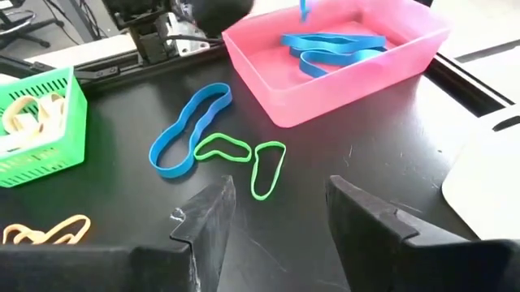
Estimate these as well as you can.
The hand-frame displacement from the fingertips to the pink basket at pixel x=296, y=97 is 30 mm right, 3 mm up and 186 mm forward.
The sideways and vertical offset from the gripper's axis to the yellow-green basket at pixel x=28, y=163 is 266 mm left and 66 mm down.
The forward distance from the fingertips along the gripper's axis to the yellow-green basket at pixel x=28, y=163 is 168 mm.
